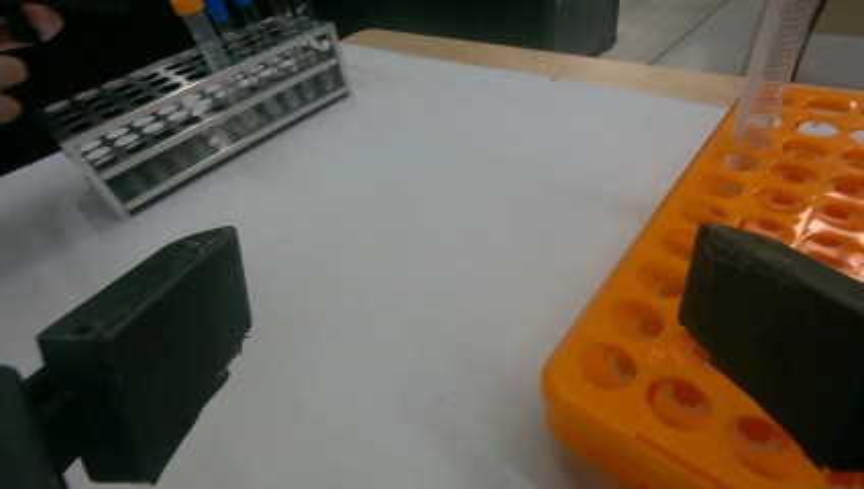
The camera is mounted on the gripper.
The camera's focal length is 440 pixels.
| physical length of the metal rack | 238 millimetres |
